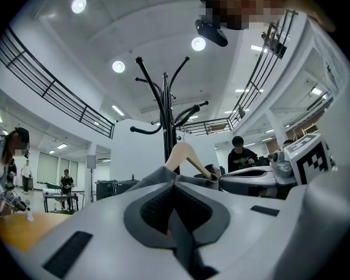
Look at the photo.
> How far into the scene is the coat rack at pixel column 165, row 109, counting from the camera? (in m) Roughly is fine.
roughly 0.3 metres
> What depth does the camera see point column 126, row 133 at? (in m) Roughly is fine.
roughly 3.2 metres
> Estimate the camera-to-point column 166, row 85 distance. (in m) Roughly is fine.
roughly 0.4 metres
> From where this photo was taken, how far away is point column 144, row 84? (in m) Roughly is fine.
roughly 4.0 metres
